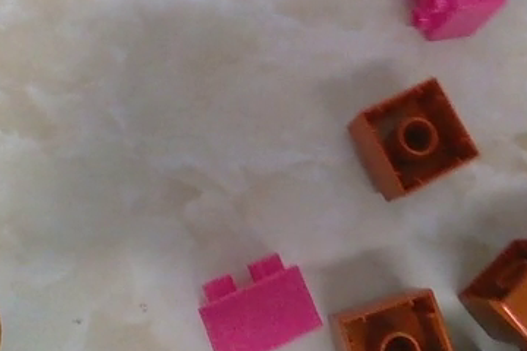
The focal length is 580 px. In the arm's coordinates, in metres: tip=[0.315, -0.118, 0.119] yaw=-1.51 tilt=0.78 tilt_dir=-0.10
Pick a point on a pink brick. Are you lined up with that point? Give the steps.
Pink brick: pixel (261, 312)
Where the gripper would land if lowered straight down: (238, 301)
Error right in the image ~ 0.007 m
Error up in the image ~ -0.003 m
Image right, in the arm's axes = (cos(yaw), sin(yaw)) = (cos(-1.51), sin(-1.51)) = (0.061, -0.998)
Image up, in the arm's axes = (-sin(yaw), cos(yaw)) = (0.998, 0.061)
Move = error right * image right + error up * image up = 0.007 * (0.061, -0.998) + (-0.003) * (0.998, 0.061) = (-0.003, -0.007) m
New position = tip + move = (0.315, -0.118) + (-0.003, -0.007) = (0.312, -0.125) m
Length of the move = sqrt((-0.003)**2 + (-0.007)**2) = 0.008 m
Lined up (within 0.02 m)? 0.008 < 0.02, so yes
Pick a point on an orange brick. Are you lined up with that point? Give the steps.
Orange brick: pixel (398, 350)
Where the gripper would land if lowered straight down: (238, 301)
Error right in the image ~ 0.051 m
Error up in the image ~ -0.015 m
Image right, in the arm's axes = (cos(yaw), sin(yaw)) = (cos(-1.51), sin(-1.51)) = (0.061, -0.998)
Image up, in the arm's axes = (-sin(yaw), cos(yaw)) = (0.998, 0.061)
Move = error right * image right + error up * image up = 0.051 * (0.061, -0.998) + (-0.015) * (0.998, 0.061) = (-0.012, -0.052) m
New position = tip + move = (0.315, -0.118) + (-0.012, -0.052) = (0.303, -0.170) m
Length of the move = sqrt((-0.012)**2 + (-0.052)**2) = 0.053 m
Lined up (within 0.02 m)? 0.053 >= 0.02, so no
